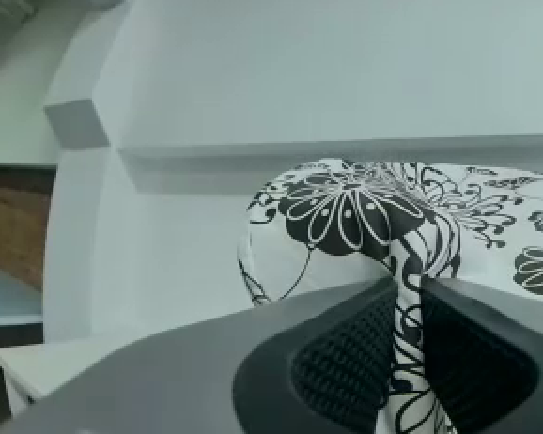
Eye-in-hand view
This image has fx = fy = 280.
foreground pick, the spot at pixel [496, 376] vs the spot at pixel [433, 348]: the spot at pixel [496, 376]
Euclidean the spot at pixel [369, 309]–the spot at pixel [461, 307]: 29 mm
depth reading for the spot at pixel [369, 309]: 90 mm
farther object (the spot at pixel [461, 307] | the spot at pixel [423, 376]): the spot at pixel [423, 376]
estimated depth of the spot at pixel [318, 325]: 81 mm
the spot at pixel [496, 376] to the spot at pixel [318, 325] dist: 51 mm
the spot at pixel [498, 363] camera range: 57 mm
